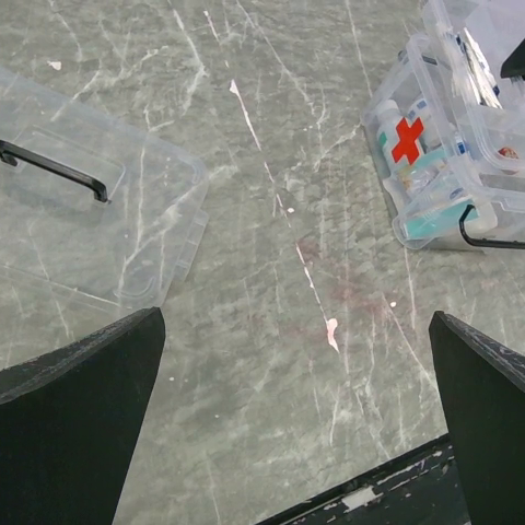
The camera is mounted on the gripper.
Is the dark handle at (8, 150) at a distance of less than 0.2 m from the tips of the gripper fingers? No.
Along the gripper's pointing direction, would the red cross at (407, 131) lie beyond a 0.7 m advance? No.
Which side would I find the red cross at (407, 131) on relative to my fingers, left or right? Right.
